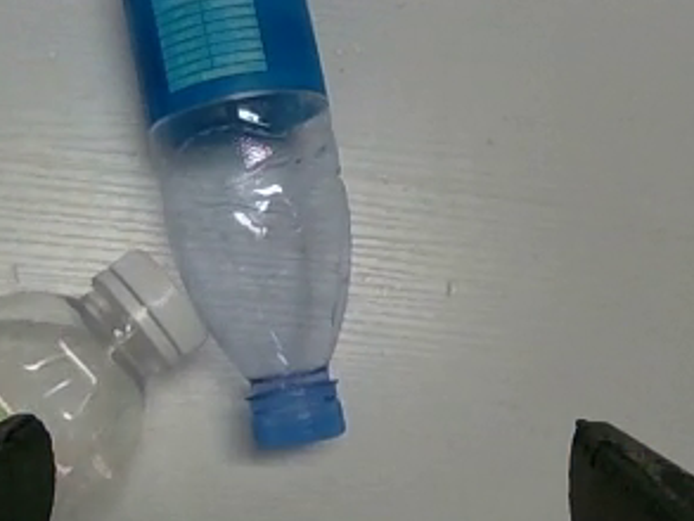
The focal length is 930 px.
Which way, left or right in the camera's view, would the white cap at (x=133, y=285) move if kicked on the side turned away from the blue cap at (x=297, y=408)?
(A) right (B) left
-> (A) right
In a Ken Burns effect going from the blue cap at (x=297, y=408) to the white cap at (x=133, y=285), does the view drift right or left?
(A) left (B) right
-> (A) left
